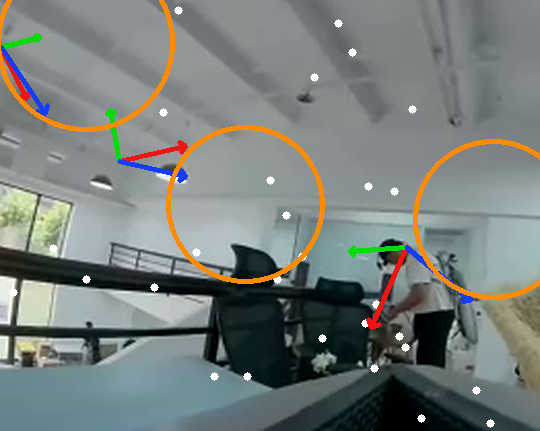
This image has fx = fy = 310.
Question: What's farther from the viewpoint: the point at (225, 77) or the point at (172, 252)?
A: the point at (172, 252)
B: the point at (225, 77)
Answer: A

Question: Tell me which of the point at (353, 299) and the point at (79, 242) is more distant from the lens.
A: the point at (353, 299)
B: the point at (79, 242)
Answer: B

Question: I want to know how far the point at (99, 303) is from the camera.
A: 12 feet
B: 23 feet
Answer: B

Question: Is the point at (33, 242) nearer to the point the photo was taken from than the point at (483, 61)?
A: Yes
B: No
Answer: B

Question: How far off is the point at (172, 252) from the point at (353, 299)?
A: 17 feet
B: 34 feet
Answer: A

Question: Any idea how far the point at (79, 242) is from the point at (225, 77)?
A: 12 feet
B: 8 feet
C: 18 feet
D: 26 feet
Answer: C

